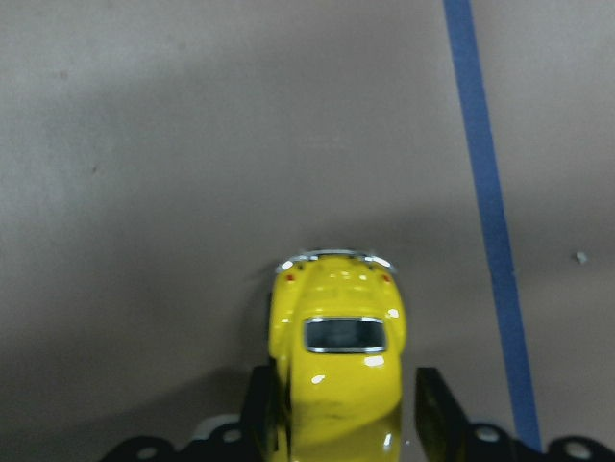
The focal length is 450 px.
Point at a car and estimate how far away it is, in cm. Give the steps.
Position in the image: (338, 315)
Opposite edges: (270, 355), (400, 355)
Size in pixels = 400 − 270 = 130 px
Actual size ≈ 4.3 cm
Depth = focal length × actual size ÷ size in pixels = 450 × 4.3 ÷ 130 = 14.9 cm
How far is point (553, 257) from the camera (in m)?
0.195
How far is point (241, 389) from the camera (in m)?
0.192
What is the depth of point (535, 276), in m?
0.196
